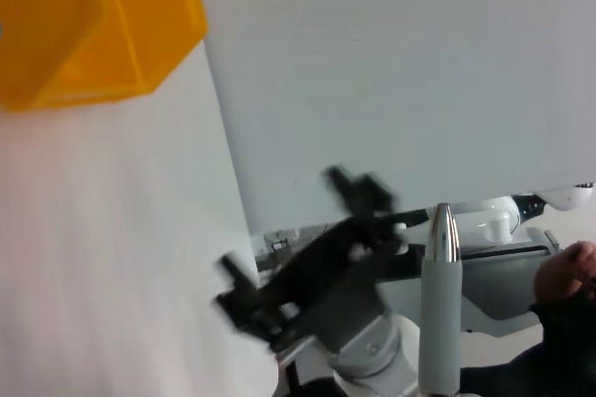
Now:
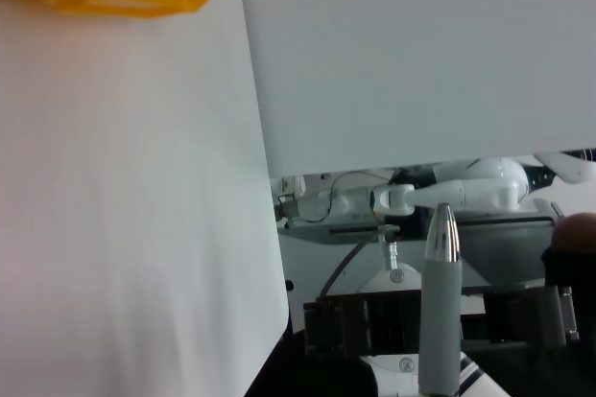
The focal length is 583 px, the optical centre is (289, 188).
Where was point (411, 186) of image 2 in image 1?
[403, 225]
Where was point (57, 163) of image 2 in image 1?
[16, 255]
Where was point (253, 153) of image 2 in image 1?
[230, 214]
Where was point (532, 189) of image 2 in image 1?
[523, 219]
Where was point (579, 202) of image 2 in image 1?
[572, 230]
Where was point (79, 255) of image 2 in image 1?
[43, 345]
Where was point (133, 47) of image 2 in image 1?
[96, 129]
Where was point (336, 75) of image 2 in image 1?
[307, 132]
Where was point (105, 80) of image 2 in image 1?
[66, 165]
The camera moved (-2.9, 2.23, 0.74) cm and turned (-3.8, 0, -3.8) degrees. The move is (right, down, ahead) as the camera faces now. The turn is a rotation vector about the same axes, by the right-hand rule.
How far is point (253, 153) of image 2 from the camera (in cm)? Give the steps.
Same point in image 1: (230, 214)
Lens distortion: small
Without the rotation = (230, 214) rotated by (3.8, 0, 3.8) degrees = (230, 171)
Parallax in x = 230 - 253 = -23 px
Pixels from centre = 230 - 289 = -59 px
Depth = (focal length * move right - pixels from centre * move ahead) / parallax = (583 * (-2.9) - (-59) * 0.74) / (-23) = (-1690.7 - (-43.66)) / (-23) = -1647.04 / (-23) = 71.6 cm
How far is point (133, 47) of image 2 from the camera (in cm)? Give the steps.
Same point in image 1: (96, 129)
Lens distortion: small
Without the rotation = (96, 129) rotated by (3.8, 0, 3.8) degrees = (100, 77)
Parallax in x = 100 - 133 = -33 px
Pixels from centre = 100 - 289 = -189 px
Depth = (focal length * move right - pixels from centre * move ahead) / parallax = (583 * (-2.9) - (-189) * 0.74) / (-33) = (-1690.7 - (-139.86)) / (-33) = -1550.84 / (-33) = 47.0 cm
